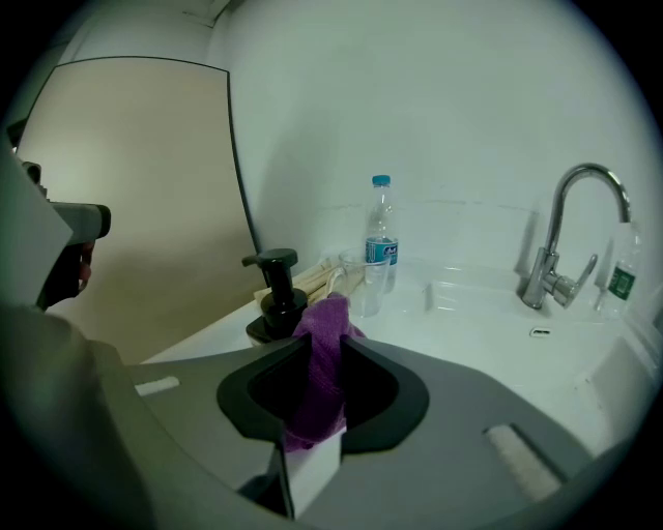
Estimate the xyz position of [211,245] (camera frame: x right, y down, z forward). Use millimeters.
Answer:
(-426, -58, 476)

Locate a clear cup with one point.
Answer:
(367, 288)

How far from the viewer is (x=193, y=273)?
1.398ft

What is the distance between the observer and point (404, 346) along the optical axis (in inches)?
7.60

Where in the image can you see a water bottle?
[379,243]

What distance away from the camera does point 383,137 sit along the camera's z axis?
27.6 cm

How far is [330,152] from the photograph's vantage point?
0.347 m

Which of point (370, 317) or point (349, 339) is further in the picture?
point (370, 317)

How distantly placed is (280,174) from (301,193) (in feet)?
0.365

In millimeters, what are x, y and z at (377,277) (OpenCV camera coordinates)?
(76, 26, 252)

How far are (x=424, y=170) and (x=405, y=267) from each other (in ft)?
0.694

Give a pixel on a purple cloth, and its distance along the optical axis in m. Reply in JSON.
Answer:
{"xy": [324, 348], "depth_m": 0.094}

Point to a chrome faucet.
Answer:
(541,277)

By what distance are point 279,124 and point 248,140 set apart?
179 mm

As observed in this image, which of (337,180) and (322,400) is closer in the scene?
(322,400)

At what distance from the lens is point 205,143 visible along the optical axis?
421 mm

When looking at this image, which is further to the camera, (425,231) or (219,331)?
(425,231)

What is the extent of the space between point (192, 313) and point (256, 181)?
520 mm

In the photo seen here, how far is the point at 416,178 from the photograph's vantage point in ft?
0.906

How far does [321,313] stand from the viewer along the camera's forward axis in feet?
0.344

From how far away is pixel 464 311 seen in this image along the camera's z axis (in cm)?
22.0
